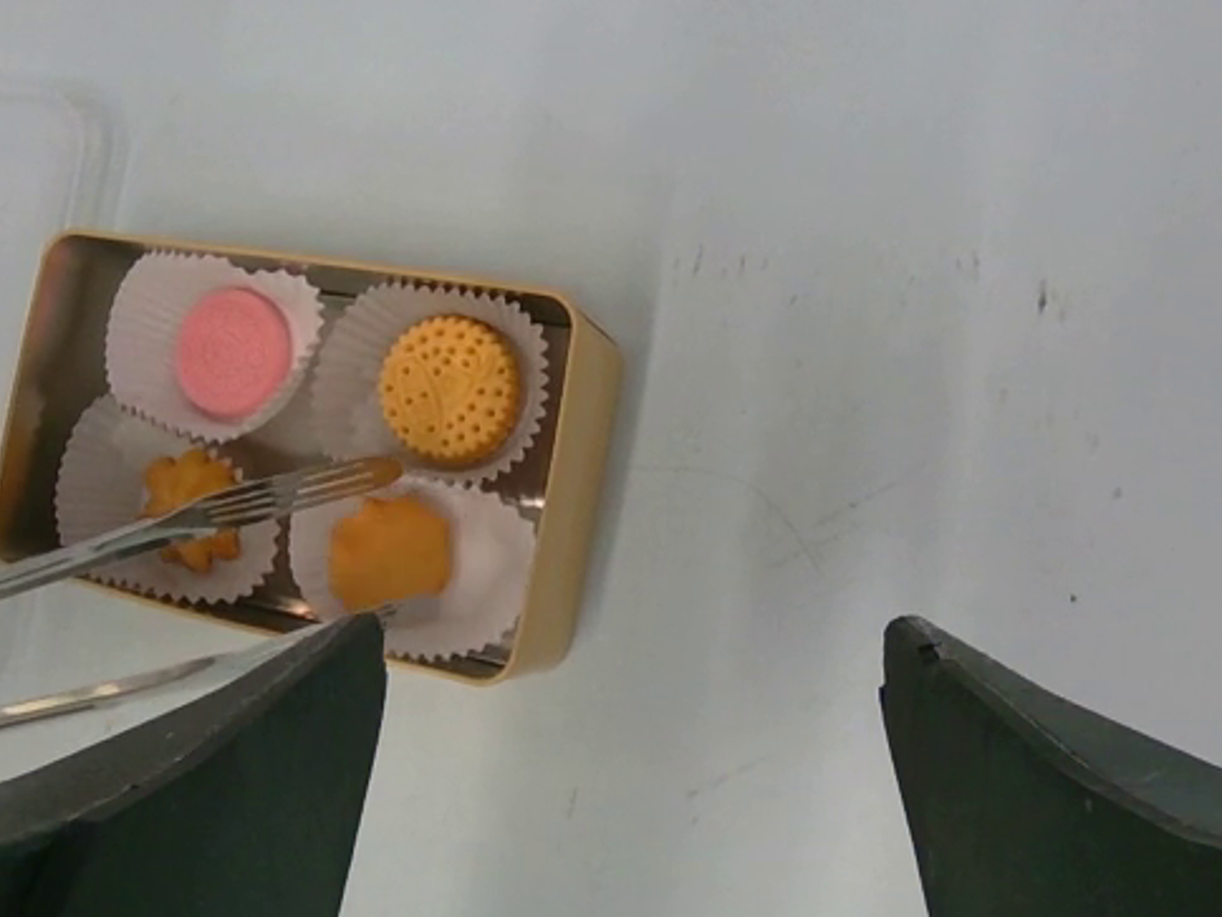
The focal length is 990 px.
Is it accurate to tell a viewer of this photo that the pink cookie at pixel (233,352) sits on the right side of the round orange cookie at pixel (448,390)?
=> no
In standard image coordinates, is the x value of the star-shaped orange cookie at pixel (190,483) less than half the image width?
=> yes
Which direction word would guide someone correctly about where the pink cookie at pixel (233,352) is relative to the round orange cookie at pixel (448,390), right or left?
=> left
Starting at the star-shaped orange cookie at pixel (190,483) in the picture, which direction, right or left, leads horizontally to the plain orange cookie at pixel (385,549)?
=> right
